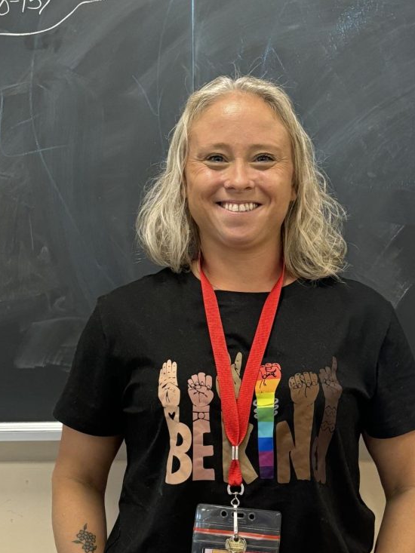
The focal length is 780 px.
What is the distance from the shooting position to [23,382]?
1771mm

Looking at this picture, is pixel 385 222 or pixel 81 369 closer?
pixel 81 369

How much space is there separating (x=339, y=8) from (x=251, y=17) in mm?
195

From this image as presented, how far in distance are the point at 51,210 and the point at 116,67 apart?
1.14ft

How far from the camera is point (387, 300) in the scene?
159 centimetres

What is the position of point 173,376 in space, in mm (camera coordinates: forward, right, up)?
(1380, -58, -173)

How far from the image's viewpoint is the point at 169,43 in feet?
5.58

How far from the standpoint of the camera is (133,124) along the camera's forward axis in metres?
1.72

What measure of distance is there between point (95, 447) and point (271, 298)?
445 millimetres

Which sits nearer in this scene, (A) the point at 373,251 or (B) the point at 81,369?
(B) the point at 81,369

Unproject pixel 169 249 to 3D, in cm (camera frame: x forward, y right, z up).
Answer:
(150, -7, 5)

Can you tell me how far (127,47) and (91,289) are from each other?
54 cm

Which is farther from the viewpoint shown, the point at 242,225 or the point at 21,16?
the point at 21,16

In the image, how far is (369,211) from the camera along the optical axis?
1727 mm

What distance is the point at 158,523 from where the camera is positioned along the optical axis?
4.49ft

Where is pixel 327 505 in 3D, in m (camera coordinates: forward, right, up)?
(1.38, 0.21, -0.40)

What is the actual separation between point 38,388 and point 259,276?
0.61 meters

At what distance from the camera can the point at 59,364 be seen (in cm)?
177

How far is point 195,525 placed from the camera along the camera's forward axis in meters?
1.37

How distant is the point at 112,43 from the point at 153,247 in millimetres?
503

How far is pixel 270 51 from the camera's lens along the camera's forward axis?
1.70m
